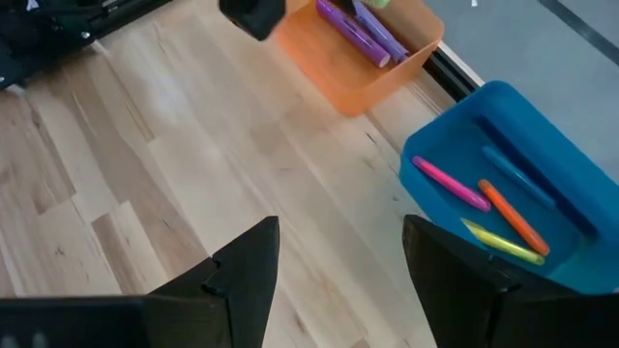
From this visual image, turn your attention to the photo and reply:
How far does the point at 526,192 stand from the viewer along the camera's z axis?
318mm

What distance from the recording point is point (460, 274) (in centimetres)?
7.1

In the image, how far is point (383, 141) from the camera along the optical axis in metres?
0.35

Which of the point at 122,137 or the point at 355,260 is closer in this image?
the point at 355,260

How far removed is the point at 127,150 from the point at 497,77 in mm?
1417

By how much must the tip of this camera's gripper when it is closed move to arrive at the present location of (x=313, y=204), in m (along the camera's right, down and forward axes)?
(-0.011, 0.012, 0.218)

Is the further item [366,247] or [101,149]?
[101,149]

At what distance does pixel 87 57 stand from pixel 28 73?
0.06m

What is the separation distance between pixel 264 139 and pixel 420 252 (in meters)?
0.28

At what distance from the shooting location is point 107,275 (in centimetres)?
31.3

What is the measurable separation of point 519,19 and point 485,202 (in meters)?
1.51

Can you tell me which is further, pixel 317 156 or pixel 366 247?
pixel 317 156

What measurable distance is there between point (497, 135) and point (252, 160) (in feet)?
0.86

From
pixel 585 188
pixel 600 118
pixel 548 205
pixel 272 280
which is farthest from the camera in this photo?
pixel 600 118

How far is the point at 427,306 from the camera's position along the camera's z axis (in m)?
0.09

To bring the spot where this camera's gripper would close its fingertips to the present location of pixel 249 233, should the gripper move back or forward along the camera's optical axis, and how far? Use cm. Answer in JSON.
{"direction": "back", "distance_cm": 1.9}

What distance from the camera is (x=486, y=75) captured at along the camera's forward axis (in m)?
1.31

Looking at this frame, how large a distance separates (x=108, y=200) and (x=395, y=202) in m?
0.31

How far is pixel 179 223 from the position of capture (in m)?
0.33

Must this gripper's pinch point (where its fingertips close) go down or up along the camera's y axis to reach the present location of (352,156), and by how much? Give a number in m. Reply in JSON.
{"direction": "up", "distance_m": 0.039}

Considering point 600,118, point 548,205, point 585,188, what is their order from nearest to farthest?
point 585,188 < point 548,205 < point 600,118

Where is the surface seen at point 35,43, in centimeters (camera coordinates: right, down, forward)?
(-33.0, -15.5, 36.9)

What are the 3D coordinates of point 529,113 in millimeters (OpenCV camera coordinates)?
(196, -56, 285)

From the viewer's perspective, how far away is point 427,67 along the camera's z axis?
36.8 centimetres

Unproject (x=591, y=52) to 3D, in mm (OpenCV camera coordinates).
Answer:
(1181, -521, 1328)

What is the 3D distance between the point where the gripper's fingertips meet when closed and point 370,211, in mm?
220

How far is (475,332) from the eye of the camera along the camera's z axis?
67mm
